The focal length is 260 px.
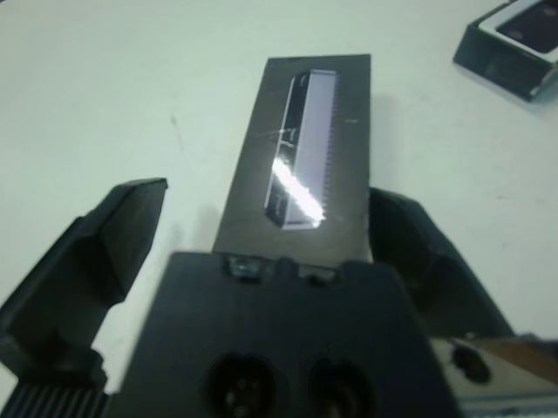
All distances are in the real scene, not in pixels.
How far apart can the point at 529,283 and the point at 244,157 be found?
0.122m

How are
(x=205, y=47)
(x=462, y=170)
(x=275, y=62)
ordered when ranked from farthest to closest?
(x=205, y=47) > (x=275, y=62) > (x=462, y=170)

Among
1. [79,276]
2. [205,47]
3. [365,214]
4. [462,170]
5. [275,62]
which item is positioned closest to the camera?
[79,276]

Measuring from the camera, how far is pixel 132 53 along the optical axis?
217mm

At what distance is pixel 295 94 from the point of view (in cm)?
12.5

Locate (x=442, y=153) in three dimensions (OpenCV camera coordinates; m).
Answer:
(0.088, -0.028, 0.126)

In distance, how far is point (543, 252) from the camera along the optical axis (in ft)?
0.325

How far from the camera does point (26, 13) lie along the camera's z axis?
31.8 centimetres

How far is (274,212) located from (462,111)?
12.1 cm

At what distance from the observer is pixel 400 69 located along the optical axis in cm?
15.6

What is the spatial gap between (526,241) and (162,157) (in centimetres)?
18.2

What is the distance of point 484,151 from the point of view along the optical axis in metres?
0.123

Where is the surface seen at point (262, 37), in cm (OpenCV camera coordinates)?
(-0.1, -13.1, 19.4)

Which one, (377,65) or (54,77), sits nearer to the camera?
(377,65)

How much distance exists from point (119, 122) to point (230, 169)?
3.82 inches

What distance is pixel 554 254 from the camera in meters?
0.098

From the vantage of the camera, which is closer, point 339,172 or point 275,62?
point 339,172

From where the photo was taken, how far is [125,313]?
11.6cm

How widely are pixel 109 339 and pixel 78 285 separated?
0.061 meters

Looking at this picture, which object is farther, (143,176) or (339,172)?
(143,176)

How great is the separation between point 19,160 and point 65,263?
177 millimetres

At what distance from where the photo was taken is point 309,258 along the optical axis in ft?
0.283

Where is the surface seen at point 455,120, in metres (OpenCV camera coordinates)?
(0.100, -0.047, 0.133)
